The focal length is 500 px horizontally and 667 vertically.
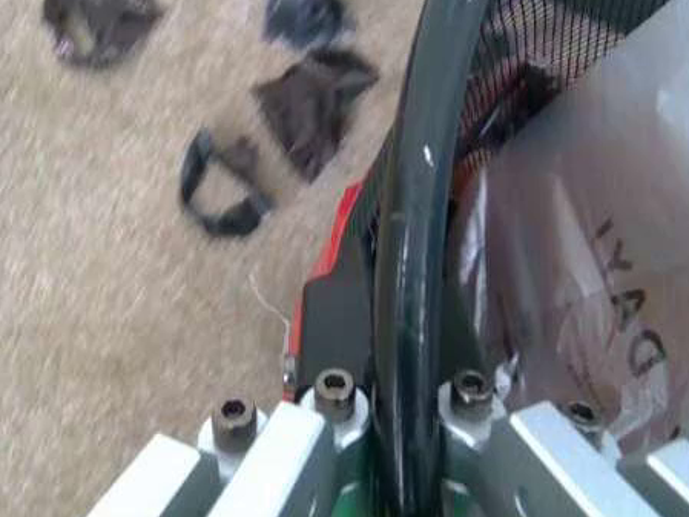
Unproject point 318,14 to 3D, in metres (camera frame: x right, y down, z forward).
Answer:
(-0.020, -0.140, 0.386)

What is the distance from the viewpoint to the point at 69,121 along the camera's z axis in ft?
1.049

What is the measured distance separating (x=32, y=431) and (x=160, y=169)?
0.475ft

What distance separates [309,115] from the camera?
37.4 cm

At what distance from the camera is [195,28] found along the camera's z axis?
354 mm

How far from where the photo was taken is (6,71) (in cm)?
31.1

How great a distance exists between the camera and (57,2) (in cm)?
32.6

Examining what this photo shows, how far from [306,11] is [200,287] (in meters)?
0.177

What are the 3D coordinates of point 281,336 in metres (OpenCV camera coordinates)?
(-0.043, 0.041, 0.348)

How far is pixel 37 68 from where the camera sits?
0.317m

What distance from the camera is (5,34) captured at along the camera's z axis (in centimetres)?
31.3

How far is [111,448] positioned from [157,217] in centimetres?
11.4

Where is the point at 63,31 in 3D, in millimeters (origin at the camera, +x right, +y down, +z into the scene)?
(-185, -112, 325)

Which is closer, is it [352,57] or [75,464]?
[75,464]

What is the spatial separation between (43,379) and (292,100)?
8.52 inches

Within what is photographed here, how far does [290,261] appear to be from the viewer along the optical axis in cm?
35.6

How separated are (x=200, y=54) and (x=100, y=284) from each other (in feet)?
0.452

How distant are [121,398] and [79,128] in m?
0.135

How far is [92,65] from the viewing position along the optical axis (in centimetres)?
32.8
